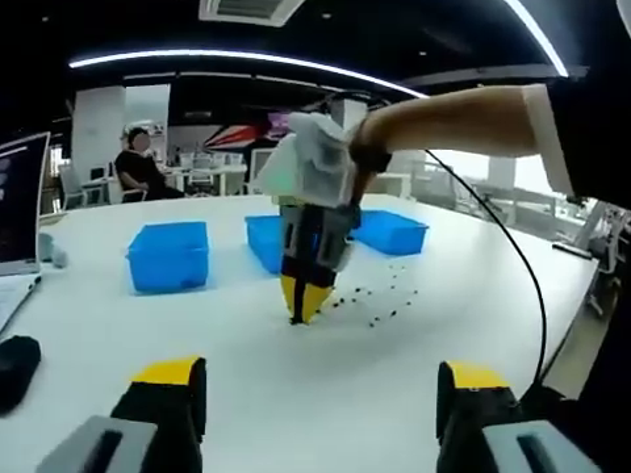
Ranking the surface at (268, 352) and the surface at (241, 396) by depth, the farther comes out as the surface at (268, 352).
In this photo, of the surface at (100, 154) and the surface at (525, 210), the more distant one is the surface at (100, 154).
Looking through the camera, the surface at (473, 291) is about 0.373 m away.
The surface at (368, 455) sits 0.136 m from the camera.
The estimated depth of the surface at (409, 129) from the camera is 0.245 m.
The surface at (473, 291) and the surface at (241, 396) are 0.360 m apart.
